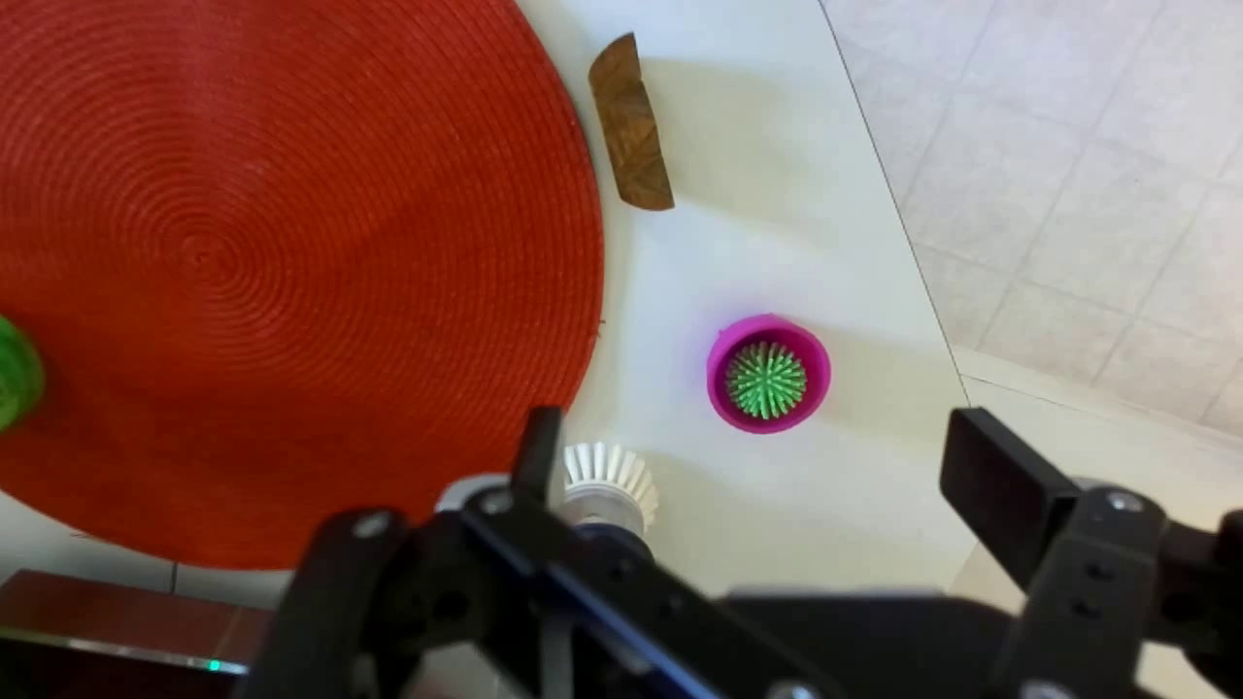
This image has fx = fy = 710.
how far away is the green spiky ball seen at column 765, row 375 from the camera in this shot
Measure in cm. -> 35.5 cm, roughly.
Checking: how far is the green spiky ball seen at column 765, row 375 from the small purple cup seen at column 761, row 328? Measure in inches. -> Around 1.0 in, point to point.
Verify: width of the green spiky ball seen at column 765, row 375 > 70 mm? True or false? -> False.
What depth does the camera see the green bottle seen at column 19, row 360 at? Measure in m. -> 0.344 m from the camera.
